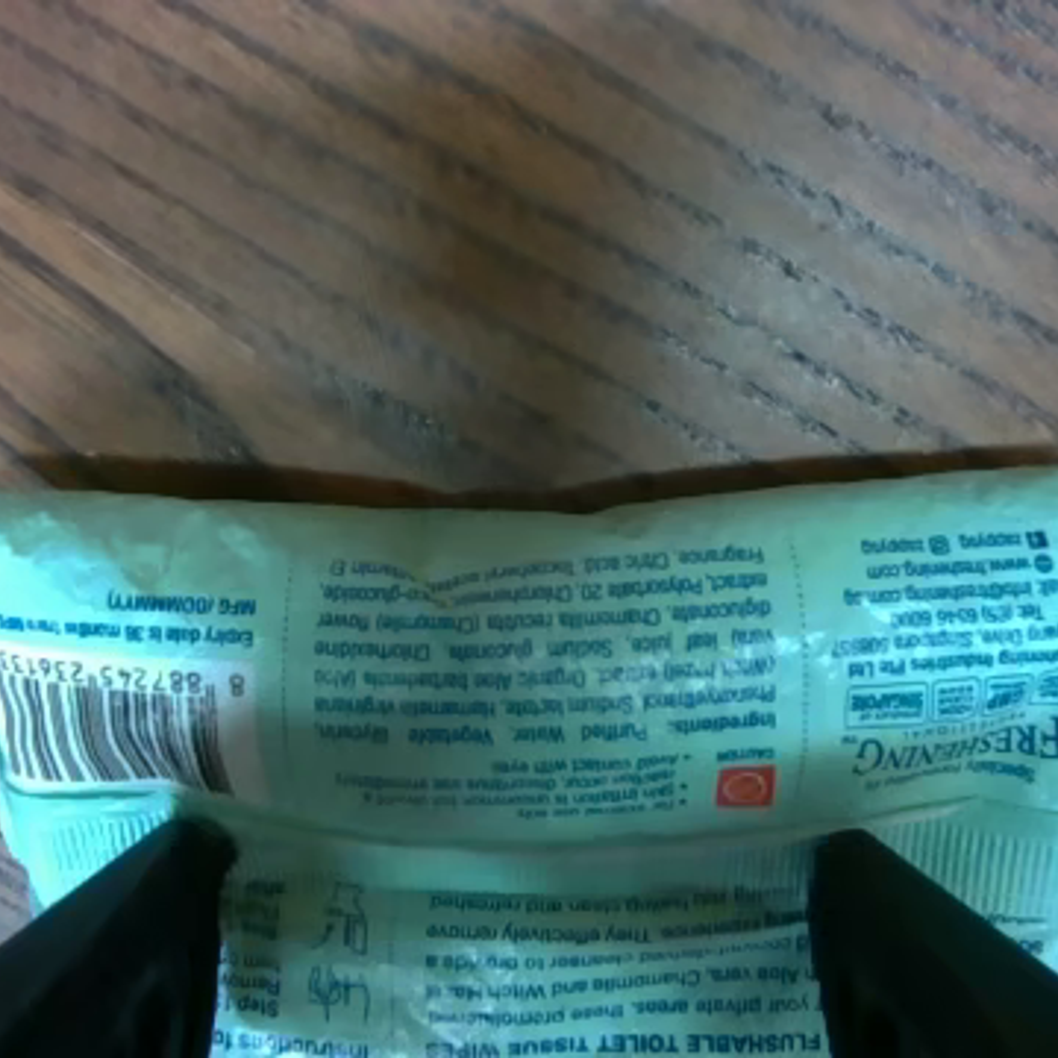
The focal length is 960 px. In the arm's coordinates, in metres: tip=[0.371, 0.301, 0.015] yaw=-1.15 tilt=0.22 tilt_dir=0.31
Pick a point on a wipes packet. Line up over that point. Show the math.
Wipes packet: at (577, 630)
Where the gripper would land: (536, 874)
Error right in the picture ~ 0.003 m
Error up in the picture ~ 0.027 m
Picture right, in the arm's axes = (cos(yaw), sin(yaw)) = (cos(-1.15), sin(-1.15)) = (0.408, -0.913)
Picture up, in the arm's axes = (-sin(yaw), cos(yaw)) = (0.913, 0.408)
Move = error right * picture right + error up * picture up = 0.003 * (0.408, -0.913) + 0.027 * (0.913, 0.408) = (0.026, 0.008) m
New position = tip + move = (0.371, 0.301) + (0.026, 0.008) = (0.397, 0.309) m
Length of the move = sqrt(0.026**2 + 0.008**2) = 0.027 m
Lined up already (within 0.02 m)? 0.027 >= 0.02, so no
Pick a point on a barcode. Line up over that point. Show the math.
Barcode: at (51, 747)
Where the gripper would land: (536, 874)
Error right in the picture ~ -0.045 m
Error up in the picture ~ 0.016 m
Picture right, in the arm's axes = (cos(yaw), sin(yaw)) = (cos(-1.15), sin(-1.15)) = (0.408, -0.913)
Picture up, in the arm's axes = (-sin(yaw), cos(yaw)) = (0.913, 0.408)
Move = error right * picture right + error up * picture up = -0.045 * (0.408, -0.913) + 0.016 * (0.913, 0.408) = (-0.004, 0.048) m
New position = tip + move = (0.371, 0.301) + (-0.004, 0.048) = (0.367, 0.349) m
Length of the move = sqrt((-0.004)**2 + 0.048**2) = 0.048 m
Lined up already (within 0.02 m)? 0.048 >= 0.02, so no
